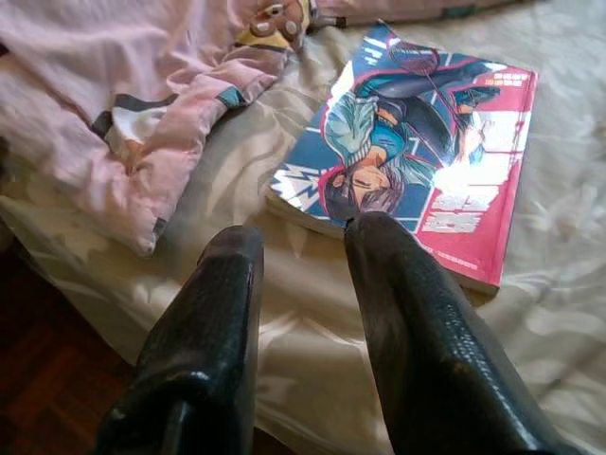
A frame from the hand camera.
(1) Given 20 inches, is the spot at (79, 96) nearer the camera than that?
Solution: yes
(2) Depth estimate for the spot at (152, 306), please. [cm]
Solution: 24.8 centimetres
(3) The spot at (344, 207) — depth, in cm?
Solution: 23.7 centimetres
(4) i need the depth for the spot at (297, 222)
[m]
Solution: 0.242 metres
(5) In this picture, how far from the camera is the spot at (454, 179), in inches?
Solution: 9.8 inches
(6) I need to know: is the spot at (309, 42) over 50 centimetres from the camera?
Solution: no
